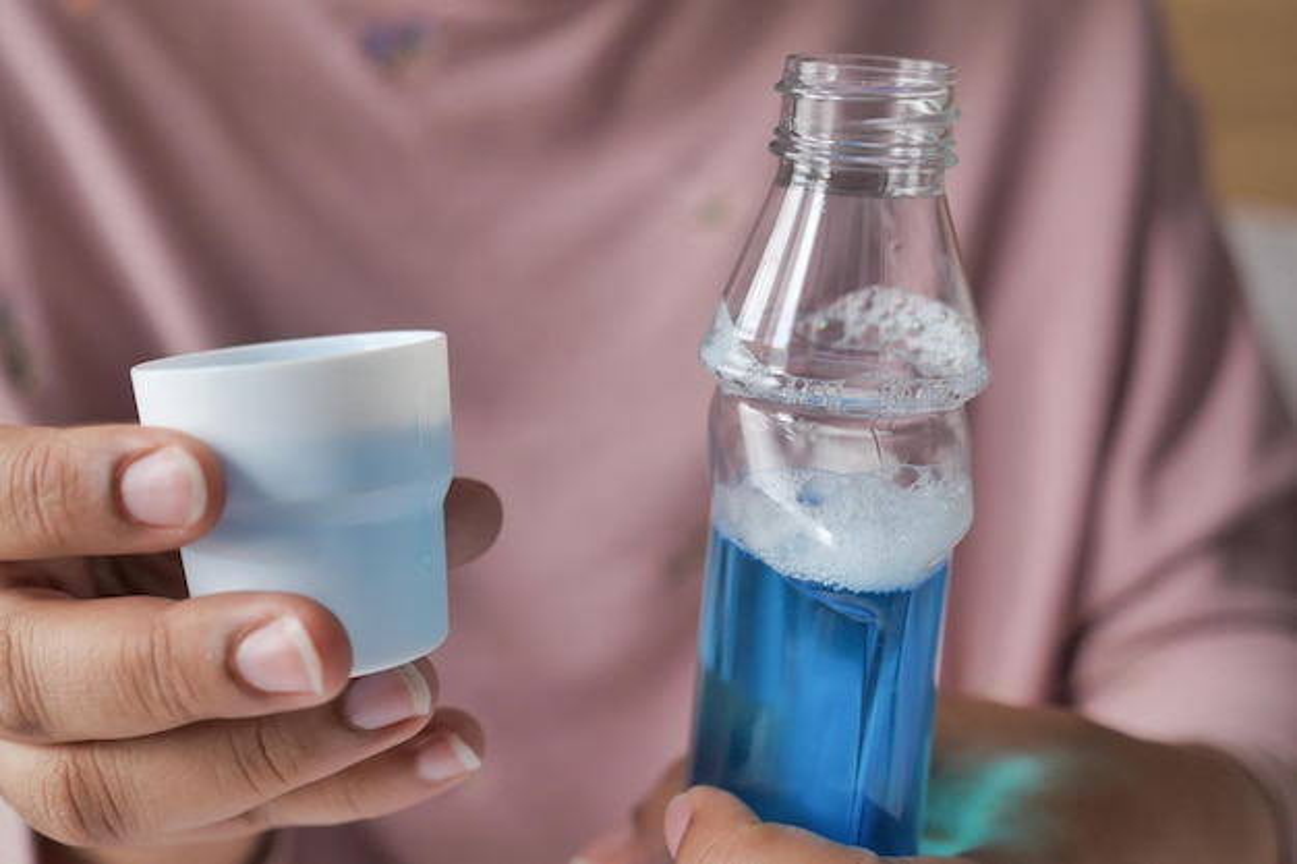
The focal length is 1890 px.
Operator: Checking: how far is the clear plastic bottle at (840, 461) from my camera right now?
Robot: From the viewpoint of this photo, the clear plastic bottle at (840, 461) is 0.282 m away.
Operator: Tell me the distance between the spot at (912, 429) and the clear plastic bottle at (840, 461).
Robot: The clear plastic bottle at (840, 461) lies at a distance from the spot at (912, 429) of about 0.013 m.
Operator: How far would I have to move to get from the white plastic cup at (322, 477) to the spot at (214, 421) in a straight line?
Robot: Measured in 3D, the distance from the white plastic cup at (322, 477) to the spot at (214, 421) is 0.016 m.
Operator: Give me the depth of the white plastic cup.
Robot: The z-distance from the camera to the white plastic cup is 0.252 m.
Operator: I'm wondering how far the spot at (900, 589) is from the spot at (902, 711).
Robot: From the spot at (902, 711) to the spot at (900, 589) it is 0.021 m.
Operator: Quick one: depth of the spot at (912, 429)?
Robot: Along the camera's viewing axis, the spot at (912, 429) is 0.287 m out.
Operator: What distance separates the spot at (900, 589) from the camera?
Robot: The depth of the spot at (900, 589) is 0.279 m.
